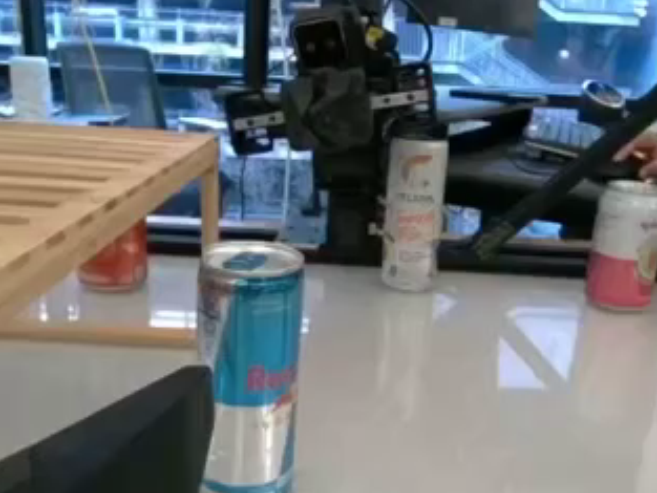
**What's the camera's distance to pixel (263,330) (cm)?**
About 32.3 cm.

**How far off is pixel (380,250) from whoever took this picture (cm)?**
I'd say 75.8 cm.

**Pixel (366,164) — depth (cm)?**
Looks like 70.8 cm.

**depth of pixel (389,460)
Give it in cm.**
40.7 cm or so.

**Tell me the distance from the viewpoint to pixel (637,120). Give it in cm.**
Looks like 71.3 cm.

**Estimate depth: pixel (647,30). Give it in cm.**
It's 305.1 cm away.

**Could you estimate how far pixel (187,53) is from the camera (cm)?**
Its depth is about 313.1 cm.

